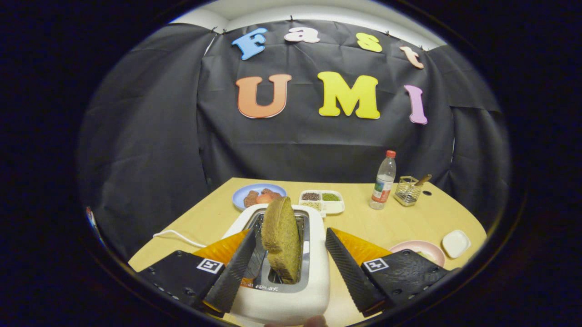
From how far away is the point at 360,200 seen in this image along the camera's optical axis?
0.52 m

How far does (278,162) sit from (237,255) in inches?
28.35

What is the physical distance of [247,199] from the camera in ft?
1.65

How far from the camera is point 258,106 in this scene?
721mm

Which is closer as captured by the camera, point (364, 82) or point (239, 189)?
point (239, 189)

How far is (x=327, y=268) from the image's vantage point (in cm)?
9.4

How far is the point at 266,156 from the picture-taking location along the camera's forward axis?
2.574 ft

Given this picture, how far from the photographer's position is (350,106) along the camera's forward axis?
27.45 inches

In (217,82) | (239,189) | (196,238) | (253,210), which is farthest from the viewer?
(217,82)

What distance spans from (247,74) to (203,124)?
1.404ft

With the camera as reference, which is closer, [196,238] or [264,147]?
[196,238]

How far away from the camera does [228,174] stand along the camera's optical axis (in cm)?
82.4

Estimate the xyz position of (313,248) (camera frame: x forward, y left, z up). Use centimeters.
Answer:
(12.3, -1.8, -9.4)

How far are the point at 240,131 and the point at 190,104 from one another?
0.38 meters

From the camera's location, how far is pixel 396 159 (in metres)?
0.75

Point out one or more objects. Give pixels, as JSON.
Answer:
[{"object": "white toaster", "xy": [291, 290]}, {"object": "bread slice", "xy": [282, 238]}]

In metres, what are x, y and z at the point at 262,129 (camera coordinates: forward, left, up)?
(0.752, 0.176, 0.225)

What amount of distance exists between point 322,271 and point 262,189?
532 millimetres
